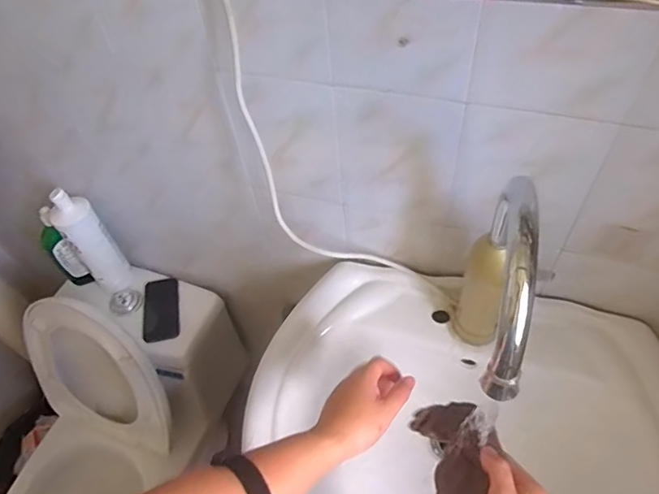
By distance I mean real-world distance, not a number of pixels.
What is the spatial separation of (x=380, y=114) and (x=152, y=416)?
2.638 ft

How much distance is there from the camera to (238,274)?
0.987 meters

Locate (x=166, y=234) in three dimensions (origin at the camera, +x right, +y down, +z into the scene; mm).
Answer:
(-323, -25, 950)

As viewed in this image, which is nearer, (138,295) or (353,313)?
(353,313)

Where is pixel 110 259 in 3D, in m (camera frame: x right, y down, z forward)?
(-0.448, 0.026, 0.987)

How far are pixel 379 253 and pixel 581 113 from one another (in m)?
0.366

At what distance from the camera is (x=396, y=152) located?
1.972 feet

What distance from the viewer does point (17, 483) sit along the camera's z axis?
107.2cm

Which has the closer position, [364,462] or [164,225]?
[364,462]

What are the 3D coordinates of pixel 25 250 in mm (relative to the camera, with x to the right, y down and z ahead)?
(-680, 8, 1077)

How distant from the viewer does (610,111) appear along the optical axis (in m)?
0.467

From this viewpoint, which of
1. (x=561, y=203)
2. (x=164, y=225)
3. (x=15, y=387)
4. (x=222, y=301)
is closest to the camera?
(x=561, y=203)

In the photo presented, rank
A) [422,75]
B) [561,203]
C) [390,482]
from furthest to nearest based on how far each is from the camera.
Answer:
[390,482]
[561,203]
[422,75]

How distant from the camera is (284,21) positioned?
51.4 cm

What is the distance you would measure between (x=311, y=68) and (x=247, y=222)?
359 millimetres

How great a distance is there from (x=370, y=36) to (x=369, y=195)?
240 mm

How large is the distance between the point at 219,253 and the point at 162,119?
0.330 metres

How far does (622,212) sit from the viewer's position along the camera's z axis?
1.813 ft

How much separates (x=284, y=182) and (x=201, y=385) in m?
0.626

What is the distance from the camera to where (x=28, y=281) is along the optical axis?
113.0 centimetres

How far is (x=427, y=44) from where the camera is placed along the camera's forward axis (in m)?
0.480

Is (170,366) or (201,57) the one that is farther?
(170,366)

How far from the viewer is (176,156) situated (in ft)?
2.496
